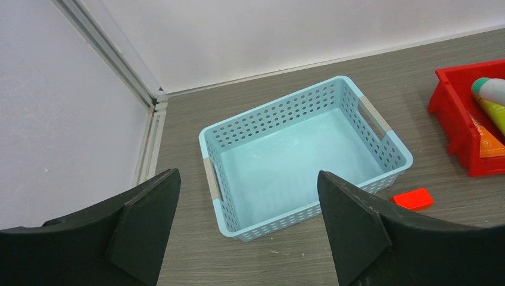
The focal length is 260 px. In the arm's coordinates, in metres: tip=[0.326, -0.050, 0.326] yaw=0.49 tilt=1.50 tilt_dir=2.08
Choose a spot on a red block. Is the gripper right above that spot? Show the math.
Red block: pixel (416, 199)
Going straight down, the gripper lands at: (294, 270)
Gap right in the image ≈ 0.195 m
Gap up in the image ≈ 0.083 m
Image right, in the arm's axes = (cos(yaw), sin(yaw)) = (cos(0.49), sin(0.49)) = (0.882, 0.471)
Image up, in the arm's axes = (-sin(yaw), cos(yaw)) = (-0.471, 0.882)
Move = gap right × image right + gap up × image up = 0.195 × (0.882, 0.471) + 0.083 × (-0.471, 0.882) = (0.133, 0.165) m
Goal = tip + move = (0.326, -0.050) + (0.133, 0.165) = (0.459, 0.115) m
Distance to move = √(0.133² + 0.165²) = 0.212 m
Lined up (within 0.02 m)? 0.212 ≥ 0.02, so no
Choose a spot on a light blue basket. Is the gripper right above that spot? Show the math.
Light blue basket: pixel (305, 134)
Going straight down, the gripper lands at: (294, 270)
Gap right in the image ≈ 0.049 m
Gap up in the image ≈ 0.246 m
Image right, in the arm's axes = (cos(yaw), sin(yaw)) = (cos(0.49), sin(0.49)) = (0.882, 0.471)
Image up, in the arm's axes = (-sin(yaw), cos(yaw)) = (-0.471, 0.882)
Move = gap right × image right + gap up × image up = 0.049 × (0.882, 0.471) + 0.246 × (-0.471, 0.882) = (-0.073, 0.240) m
Goal = tip + move = (0.326, -0.050) + (-0.073, 0.240) = (0.253, 0.190) m
Distance to move = √((-0.073)² + 0.240²) = 0.251 m
Lined up (within 0.02 m)? 0.251 ≥ 0.02, so no
